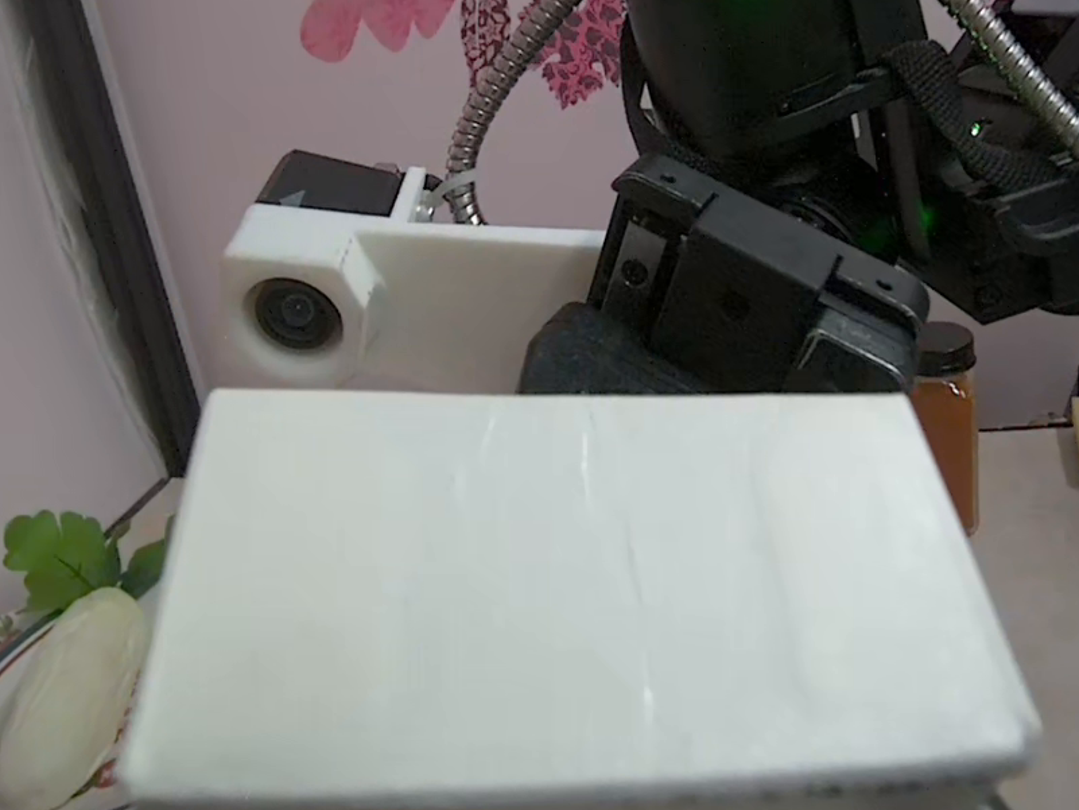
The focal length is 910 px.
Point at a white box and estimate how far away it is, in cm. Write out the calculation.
Location: (583, 698)
Edges: (142, 684), (1024, 691)
Size in the image = sqrt((1024 - 142)**2 + (691 - 684)**2) = 882 px
Actual size ~ 6.4 cm
Depth = focal length * actual size / size in the image = 910 * 6.4 / 882 = 6.6 cm
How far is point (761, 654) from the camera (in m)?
0.07
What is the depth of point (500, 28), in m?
0.66
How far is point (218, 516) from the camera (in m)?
0.07
